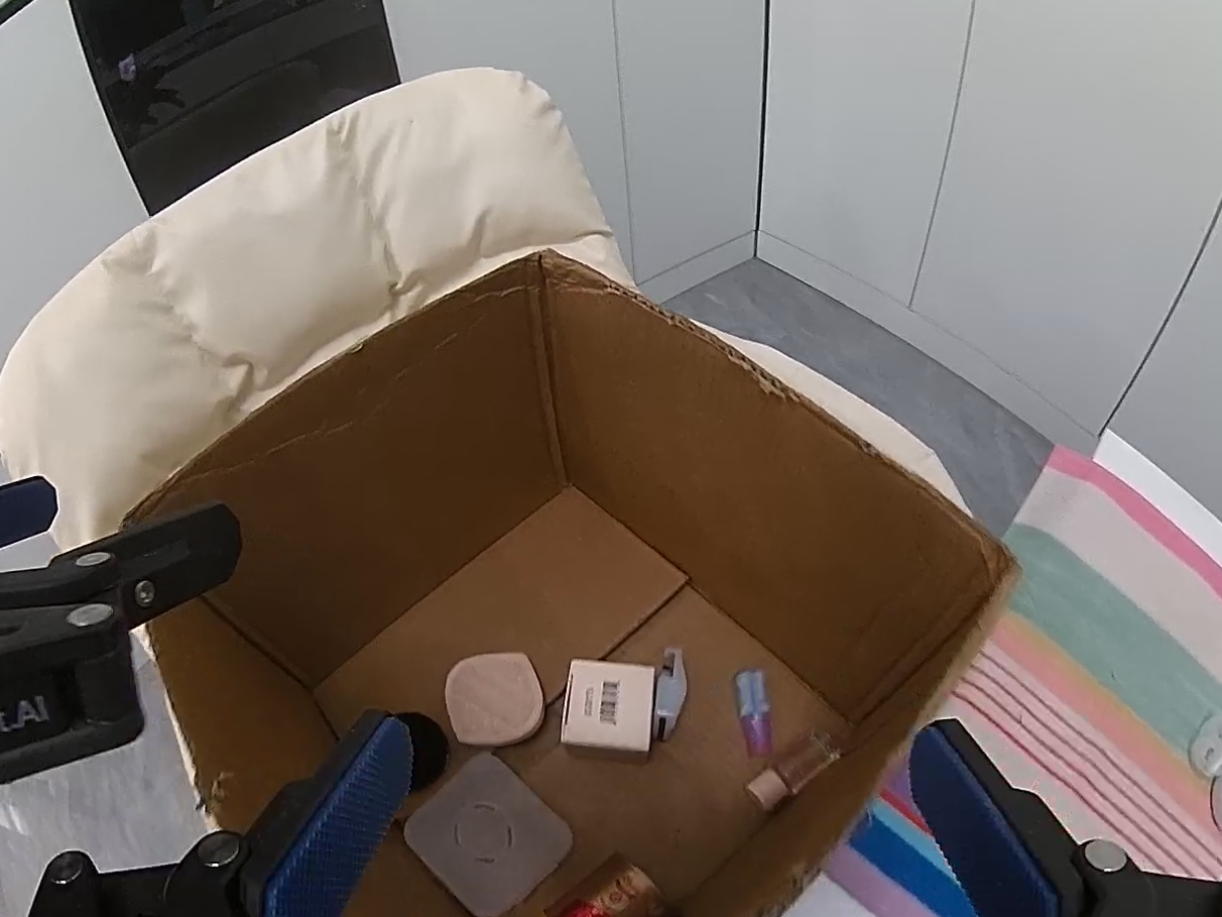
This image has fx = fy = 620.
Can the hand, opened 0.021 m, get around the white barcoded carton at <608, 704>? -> nope
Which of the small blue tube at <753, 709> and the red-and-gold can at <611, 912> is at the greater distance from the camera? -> The small blue tube is deeper.
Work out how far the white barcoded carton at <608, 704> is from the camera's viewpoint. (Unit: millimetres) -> 353 mm, roughly.
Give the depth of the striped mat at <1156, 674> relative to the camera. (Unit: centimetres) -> I'd estimate 34.6 cm.
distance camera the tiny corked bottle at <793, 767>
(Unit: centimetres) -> Roughly 36.6 cm from the viewpoint.
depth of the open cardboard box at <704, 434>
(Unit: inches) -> About 12.6 in from the camera.
